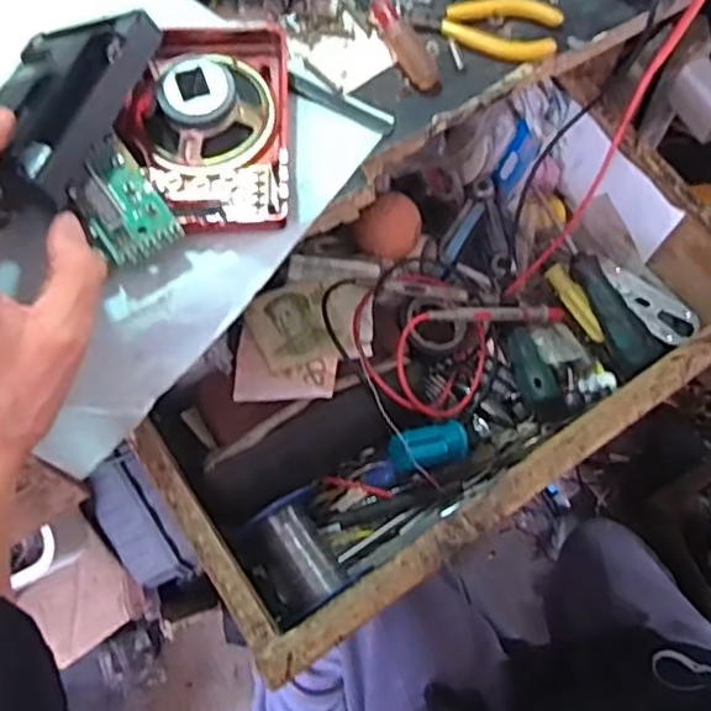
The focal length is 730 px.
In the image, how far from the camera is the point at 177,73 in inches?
14.62

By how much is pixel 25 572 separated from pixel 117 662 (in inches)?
12.46

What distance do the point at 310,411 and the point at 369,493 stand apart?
0.258ft

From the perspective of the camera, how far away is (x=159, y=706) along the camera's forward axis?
3.293ft

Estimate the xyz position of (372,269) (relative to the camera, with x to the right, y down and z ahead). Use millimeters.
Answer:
(12, -61, 522)

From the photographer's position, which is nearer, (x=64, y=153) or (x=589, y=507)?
(x=64, y=153)

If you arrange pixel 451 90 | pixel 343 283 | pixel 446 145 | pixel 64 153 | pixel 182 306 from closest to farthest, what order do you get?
1. pixel 64 153
2. pixel 182 306
3. pixel 451 90
4. pixel 343 283
5. pixel 446 145

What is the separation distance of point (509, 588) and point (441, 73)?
830 millimetres

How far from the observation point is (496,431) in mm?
526

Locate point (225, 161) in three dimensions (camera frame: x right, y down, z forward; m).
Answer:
(-0.067, -0.101, 0.380)

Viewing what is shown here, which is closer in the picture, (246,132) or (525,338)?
(246,132)

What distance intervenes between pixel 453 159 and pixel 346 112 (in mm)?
191

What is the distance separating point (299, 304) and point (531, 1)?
23.4cm

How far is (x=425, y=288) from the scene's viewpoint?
51.6 cm

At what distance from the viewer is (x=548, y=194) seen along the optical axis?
58.0cm

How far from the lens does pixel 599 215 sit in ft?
1.864

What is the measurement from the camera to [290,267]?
0.520 metres

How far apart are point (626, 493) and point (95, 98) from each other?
0.913m

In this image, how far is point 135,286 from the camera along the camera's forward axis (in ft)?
1.182

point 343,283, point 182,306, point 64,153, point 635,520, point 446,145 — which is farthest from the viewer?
point 635,520

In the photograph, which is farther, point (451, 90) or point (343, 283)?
point (343, 283)

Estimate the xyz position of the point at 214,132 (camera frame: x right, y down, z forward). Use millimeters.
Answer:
(-73, -115, 379)

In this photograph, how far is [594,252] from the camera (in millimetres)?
570
